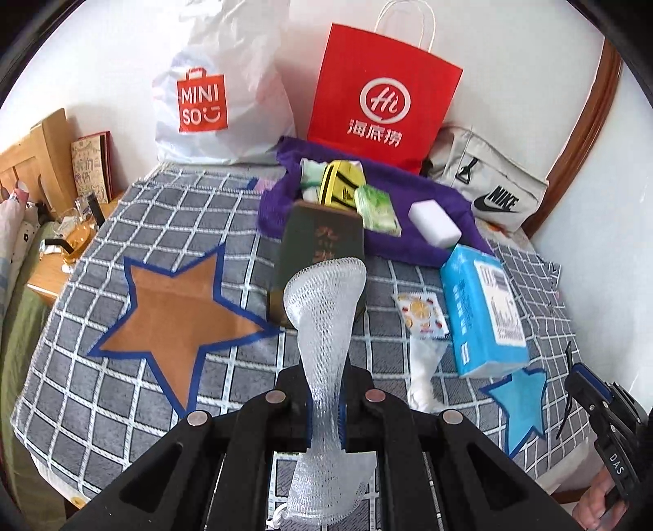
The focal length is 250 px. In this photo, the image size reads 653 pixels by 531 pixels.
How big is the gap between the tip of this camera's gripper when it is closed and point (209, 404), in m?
0.123

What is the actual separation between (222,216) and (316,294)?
25.8 centimetres

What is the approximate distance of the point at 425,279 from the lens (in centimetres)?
31.5

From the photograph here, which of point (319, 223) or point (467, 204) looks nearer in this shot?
point (319, 223)

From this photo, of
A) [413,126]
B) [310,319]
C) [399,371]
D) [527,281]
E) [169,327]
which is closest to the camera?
[310,319]

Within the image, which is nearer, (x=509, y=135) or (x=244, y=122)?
(x=244, y=122)

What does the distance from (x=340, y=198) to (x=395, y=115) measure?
19.9cm

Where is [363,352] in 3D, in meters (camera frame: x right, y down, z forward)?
(0.039, 0.067, 0.237)

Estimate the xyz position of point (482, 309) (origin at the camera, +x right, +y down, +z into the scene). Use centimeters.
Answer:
(17.3, 2.7, 23.2)

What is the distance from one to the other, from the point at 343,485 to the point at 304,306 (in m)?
0.079

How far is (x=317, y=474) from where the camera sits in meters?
0.080

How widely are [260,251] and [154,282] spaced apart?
0.127 m

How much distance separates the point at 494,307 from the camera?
236mm

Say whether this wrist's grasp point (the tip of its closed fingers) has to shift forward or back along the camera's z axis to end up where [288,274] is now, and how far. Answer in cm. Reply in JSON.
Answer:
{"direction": "forward", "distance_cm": 6.7}

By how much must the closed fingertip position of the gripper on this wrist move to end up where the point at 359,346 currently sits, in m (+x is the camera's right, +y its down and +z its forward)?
(0.036, 0.027, 0.110)

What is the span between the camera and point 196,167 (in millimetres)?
352

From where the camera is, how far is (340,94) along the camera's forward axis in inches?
12.73

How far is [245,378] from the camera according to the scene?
0.198m

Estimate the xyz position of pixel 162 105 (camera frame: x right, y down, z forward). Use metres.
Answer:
(-0.256, -0.284, 0.262)

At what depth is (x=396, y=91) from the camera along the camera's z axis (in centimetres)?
30.8

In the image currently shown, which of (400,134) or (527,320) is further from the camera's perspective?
(400,134)

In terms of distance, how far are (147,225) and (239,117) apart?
0.639ft

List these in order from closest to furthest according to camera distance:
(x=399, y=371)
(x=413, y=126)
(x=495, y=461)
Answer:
(x=495, y=461)
(x=399, y=371)
(x=413, y=126)

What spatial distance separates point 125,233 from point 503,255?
2.140ft

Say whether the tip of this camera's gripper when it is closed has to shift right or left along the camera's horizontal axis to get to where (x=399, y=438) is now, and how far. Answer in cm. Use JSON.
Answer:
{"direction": "right", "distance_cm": 1.9}

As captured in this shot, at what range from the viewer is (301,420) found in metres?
0.063

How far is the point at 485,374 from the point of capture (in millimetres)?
230
